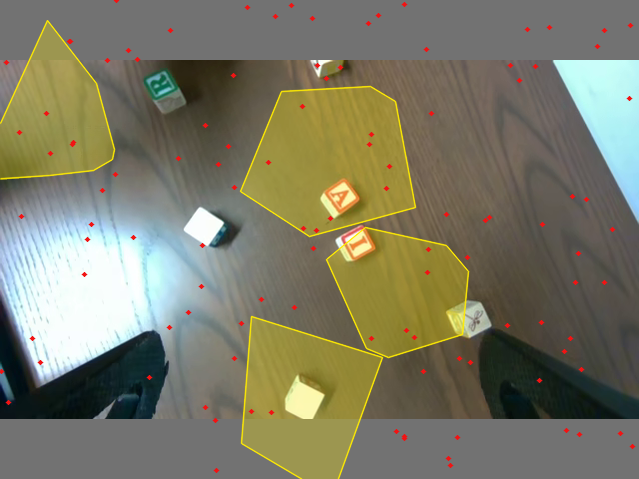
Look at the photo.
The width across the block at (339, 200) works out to 3.7cm.
